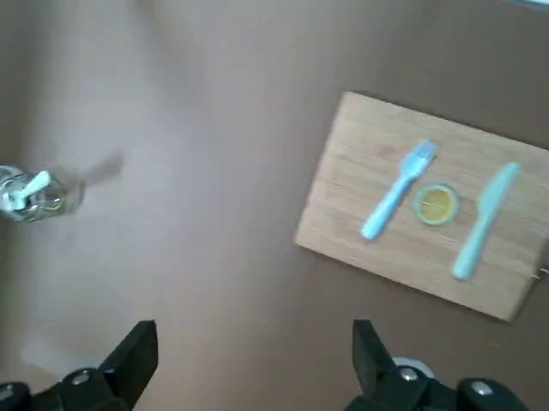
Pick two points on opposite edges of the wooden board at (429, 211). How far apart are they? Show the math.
Physical span ~ 24.3 cm
Endpoints: (406, 283), (459, 124)
Span in pixels = sqrt((459 - 406)**2 + (283 - 124)**2) = 168 px
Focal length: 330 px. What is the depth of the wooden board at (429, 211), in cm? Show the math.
Depth = focal length * physical span / span in pixels = 330 * 24.3 / 168 = 47.7 cm
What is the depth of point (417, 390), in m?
0.089
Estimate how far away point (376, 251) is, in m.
0.503
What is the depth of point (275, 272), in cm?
55.6
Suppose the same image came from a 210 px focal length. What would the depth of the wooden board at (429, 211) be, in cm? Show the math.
Depth = focal length * physical span / span in pixels = 210 * 24.3 / 168 = 30.4 cm
